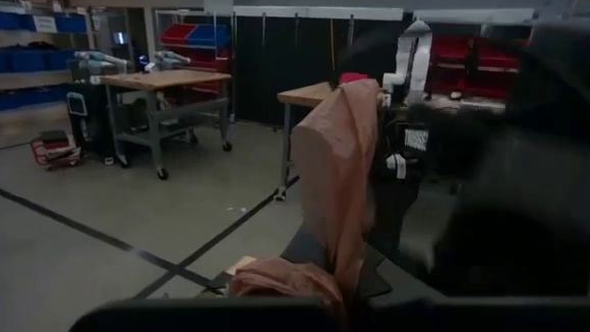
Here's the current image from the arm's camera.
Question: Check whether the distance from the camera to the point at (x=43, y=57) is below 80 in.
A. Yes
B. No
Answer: B.

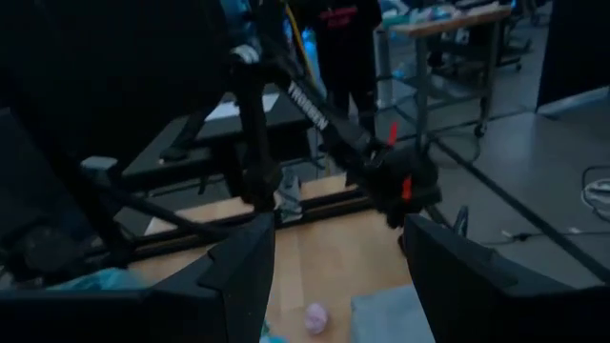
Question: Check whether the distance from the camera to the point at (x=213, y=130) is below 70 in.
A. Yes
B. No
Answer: A.

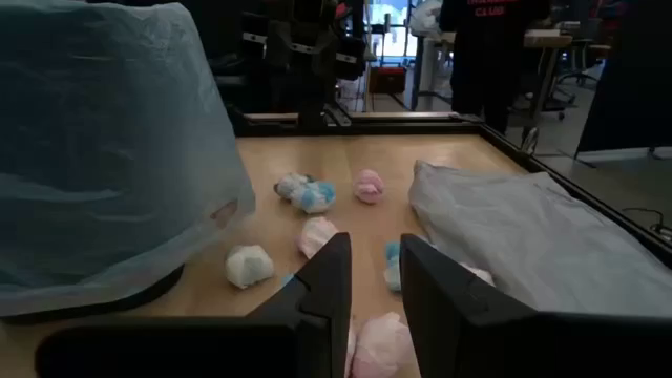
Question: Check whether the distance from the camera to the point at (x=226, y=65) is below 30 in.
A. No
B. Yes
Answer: A.

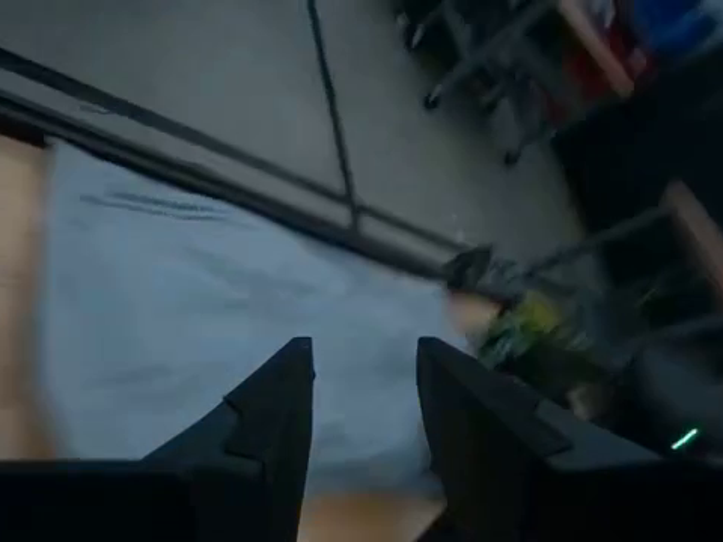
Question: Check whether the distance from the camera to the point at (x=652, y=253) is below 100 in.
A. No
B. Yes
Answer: A.

